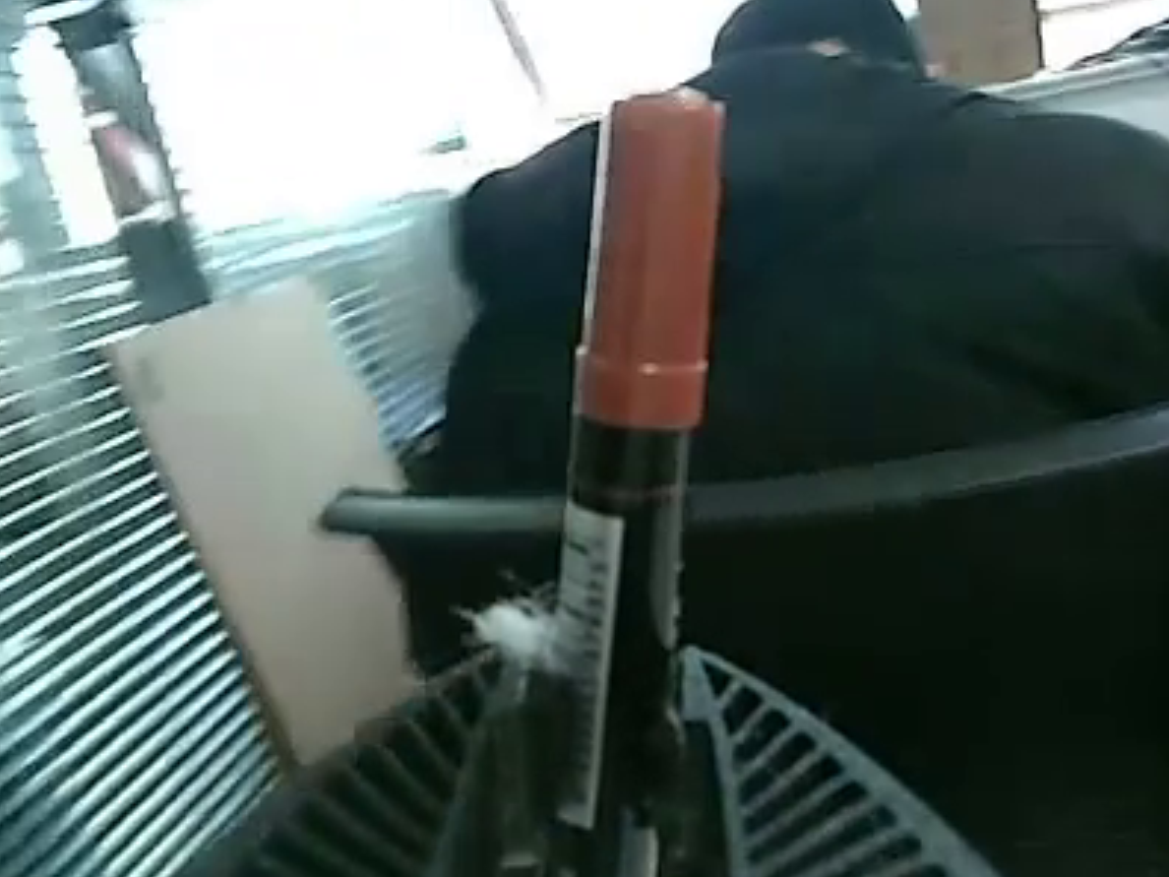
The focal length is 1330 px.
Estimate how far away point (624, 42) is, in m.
2.122
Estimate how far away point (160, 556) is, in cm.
123.4
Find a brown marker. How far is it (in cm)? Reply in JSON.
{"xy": [659, 143], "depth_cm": 11.4}
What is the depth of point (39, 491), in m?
1.104
